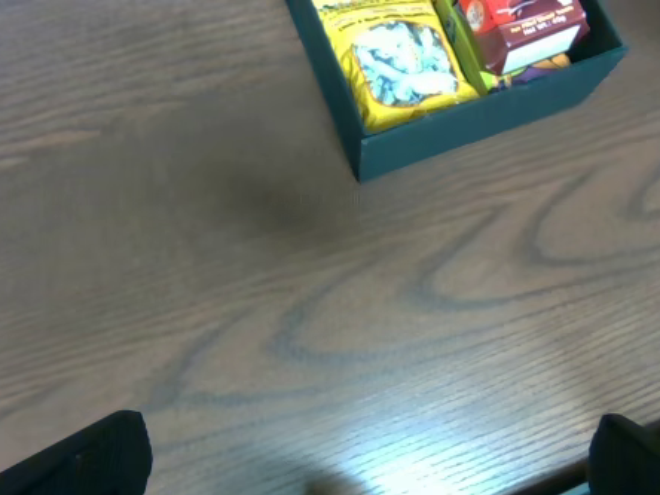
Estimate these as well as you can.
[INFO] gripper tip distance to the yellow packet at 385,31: 0.35 m
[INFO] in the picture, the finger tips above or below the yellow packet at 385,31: below
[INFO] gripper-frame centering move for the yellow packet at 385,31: 0.02 m to the right and 0.07 m up
